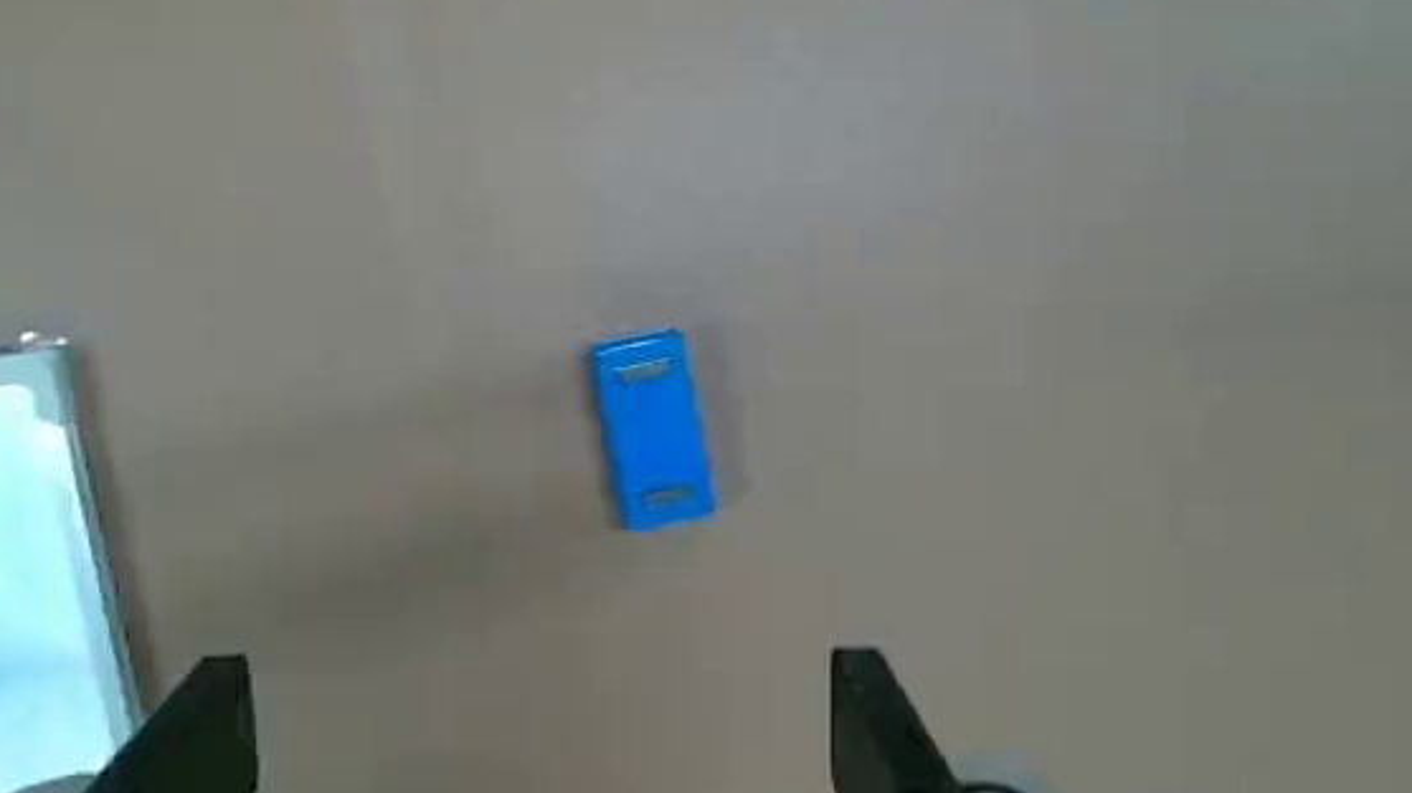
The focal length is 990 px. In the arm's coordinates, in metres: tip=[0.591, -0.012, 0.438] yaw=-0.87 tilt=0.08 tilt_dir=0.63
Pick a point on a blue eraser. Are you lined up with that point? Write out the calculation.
Blue eraser: at (642, 373)
Spot straight below the gripper: (588, 377)
Error right in the picture ≈ 0.031 m
Error up in the picture ≈ 0.005 m
Picture right, in the arm's axes = (cos(yaw), sin(yaw)) = (cos(-0.87), sin(-0.87)) = (0.645, -0.764)
Picture up, in the arm's axes = (-sin(yaw), cos(yaw)) = (0.764, 0.645)
Move = error right · picture right + error up · picture up = 0.031 · (0.645, -0.764) + 0.005 · (0.764, 0.645) = (0.024, -0.020) m
Goal = tip + move = (0.591, -0.012) + (0.024, -0.020) = (0.615, -0.032) m
Distance to move = √(0.024² + (-0.020)²) = 0.031 m
Lined up (within 0.02 m)? 0.031 ≥ 0.02, so no
